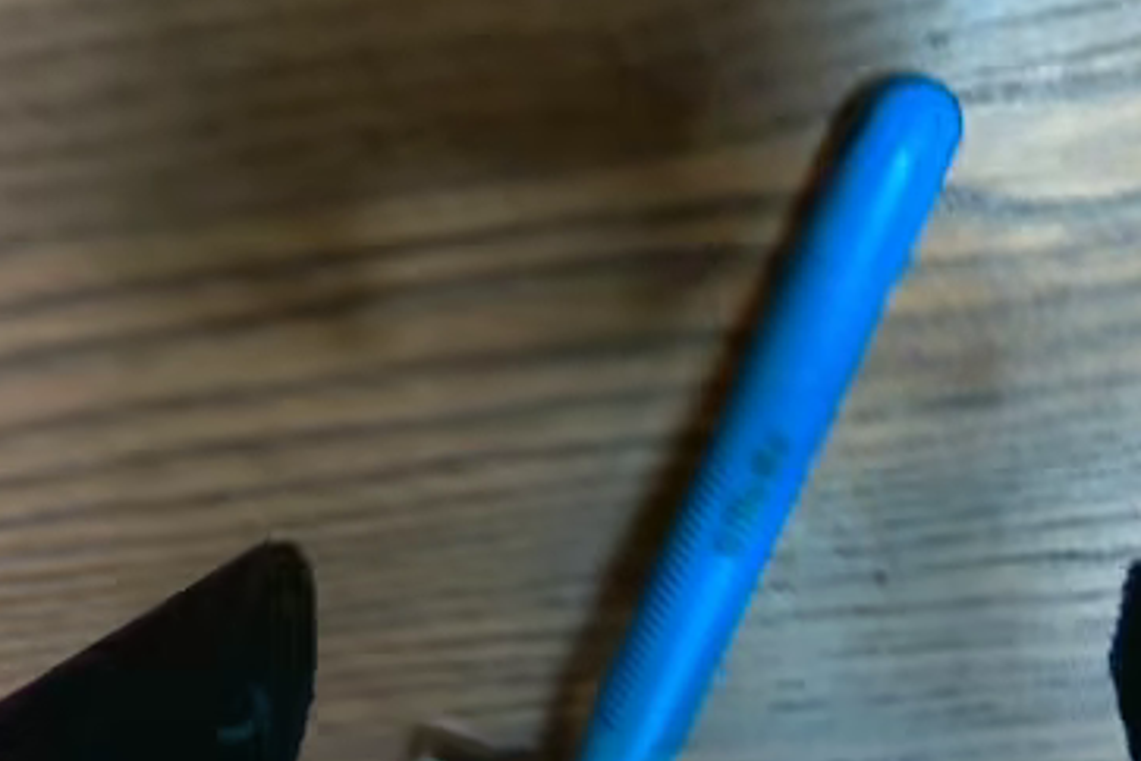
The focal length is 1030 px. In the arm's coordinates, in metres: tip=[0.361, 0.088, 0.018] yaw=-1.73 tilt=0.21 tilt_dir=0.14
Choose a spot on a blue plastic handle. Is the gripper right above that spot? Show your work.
Blue plastic handle: at (796, 356)
Where the gripper would land: (727, 492)
Error right in the picture ≈ 0.007 m
Error up in the picture ≈ 0.016 m
Picture right, in the arm's axes = (cos(yaw), sin(yaw)) = (cos(-1.73), sin(-1.73)) = (-0.159, -0.987)
Picture up, in the arm's axes = (-sin(yaw), cos(yaw)) = (0.987, -0.159)
Move = error right * picture right + error up * picture up = 0.007 * (-0.159, -0.987) + 0.016 * (0.987, -0.159) = (0.015, -0.009) m
Target = tip + move = (0.361, 0.088) + (0.015, -0.009) = (0.376, 0.079) m
Distance to move = sqrt(0.015^2 + (-0.009)^2) = 0.017 m
Lined up (within 0.02 m)? 0.017 < 0.02, so yes
